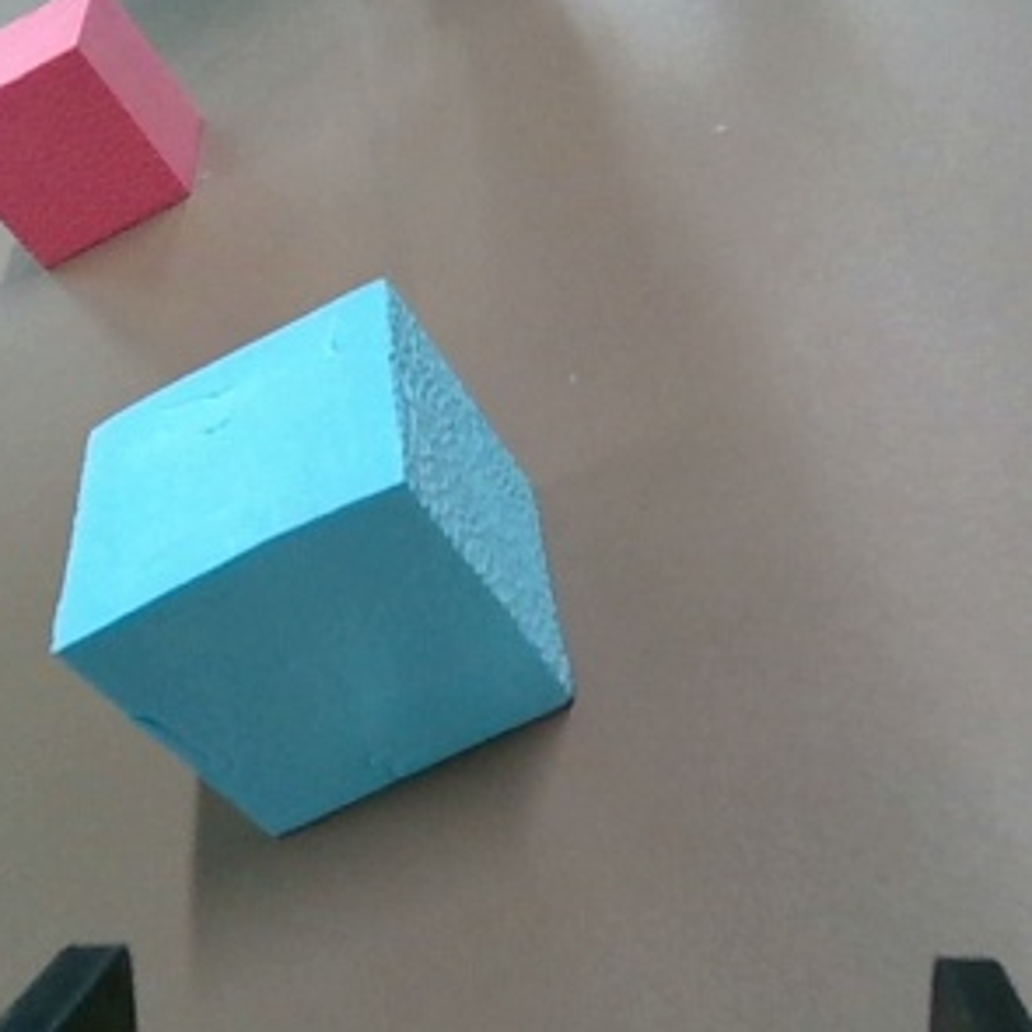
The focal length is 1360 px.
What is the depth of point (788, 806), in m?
0.20
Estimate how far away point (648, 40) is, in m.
0.39
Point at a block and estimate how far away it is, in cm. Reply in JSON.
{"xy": [316, 564], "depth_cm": 20.4}
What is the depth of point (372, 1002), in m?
0.21
